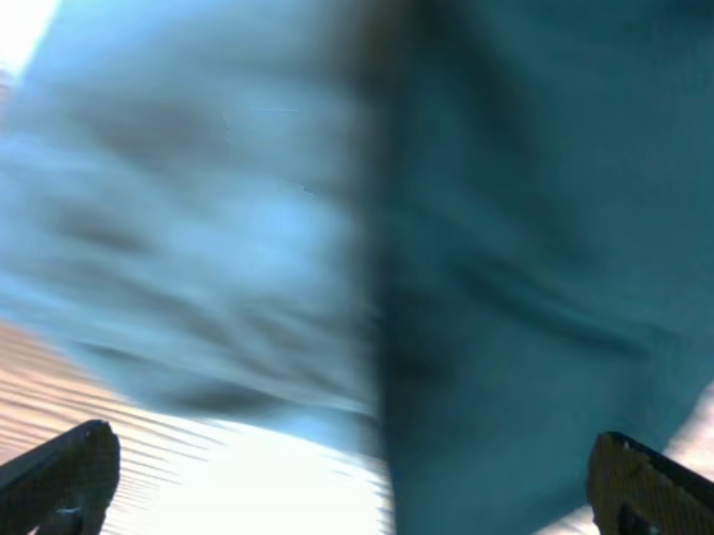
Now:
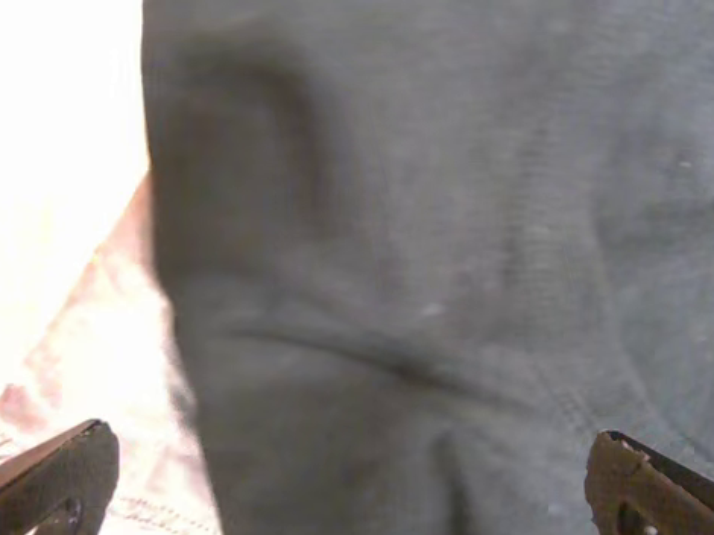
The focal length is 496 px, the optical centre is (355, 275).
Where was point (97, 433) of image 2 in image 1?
on the gripper
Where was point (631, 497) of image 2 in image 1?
on the gripper
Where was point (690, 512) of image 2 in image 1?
on the gripper
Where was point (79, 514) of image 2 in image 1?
on the gripper
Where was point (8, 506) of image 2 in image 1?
on the gripper
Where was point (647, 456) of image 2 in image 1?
on the gripper
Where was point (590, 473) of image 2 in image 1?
on the gripper
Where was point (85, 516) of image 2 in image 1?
on the gripper
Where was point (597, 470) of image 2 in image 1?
on the gripper
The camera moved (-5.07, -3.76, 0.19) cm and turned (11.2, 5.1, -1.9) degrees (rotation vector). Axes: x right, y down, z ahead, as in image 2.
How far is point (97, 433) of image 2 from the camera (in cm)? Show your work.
Match in image 1: it moves with the camera, so can't triangulate
Depth by eye: about 8.9 cm
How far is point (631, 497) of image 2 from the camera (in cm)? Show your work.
Match in image 1: it moves with the camera, so can't triangulate
Depth by eye: about 8.1 cm
